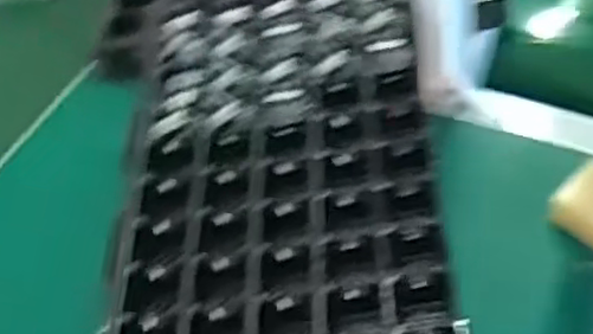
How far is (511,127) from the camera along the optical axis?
25.11 inches

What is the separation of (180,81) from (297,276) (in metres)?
0.19

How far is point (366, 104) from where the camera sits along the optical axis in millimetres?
532

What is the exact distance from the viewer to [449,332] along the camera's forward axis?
0.42 m

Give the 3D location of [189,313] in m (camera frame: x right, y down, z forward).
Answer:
(-0.057, 0.081, 0.466)

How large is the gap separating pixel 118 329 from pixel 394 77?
23.4 cm

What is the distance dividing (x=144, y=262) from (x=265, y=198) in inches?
3.10

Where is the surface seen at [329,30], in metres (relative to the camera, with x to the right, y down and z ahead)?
(0.024, -0.101, 0.582)

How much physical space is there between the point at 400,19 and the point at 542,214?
0.578 feet

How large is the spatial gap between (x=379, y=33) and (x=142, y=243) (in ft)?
0.71

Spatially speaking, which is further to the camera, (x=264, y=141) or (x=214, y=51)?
(x=214, y=51)

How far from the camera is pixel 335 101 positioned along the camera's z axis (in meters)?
0.54

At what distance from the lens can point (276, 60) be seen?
57.8 cm

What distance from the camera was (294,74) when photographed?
0.57 metres

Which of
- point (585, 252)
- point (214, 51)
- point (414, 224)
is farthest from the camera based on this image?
point (214, 51)

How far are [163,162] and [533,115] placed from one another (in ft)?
0.99

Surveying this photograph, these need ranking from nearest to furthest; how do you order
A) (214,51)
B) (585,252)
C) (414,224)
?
(414,224), (585,252), (214,51)

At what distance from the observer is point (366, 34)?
0.57m

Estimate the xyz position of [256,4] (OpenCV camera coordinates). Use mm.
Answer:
(-31, -127, 619)

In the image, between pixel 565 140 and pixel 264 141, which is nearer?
pixel 264 141

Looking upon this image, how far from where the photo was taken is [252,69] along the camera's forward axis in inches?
22.78

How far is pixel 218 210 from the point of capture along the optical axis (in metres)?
0.52

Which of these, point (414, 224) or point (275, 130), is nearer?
point (414, 224)
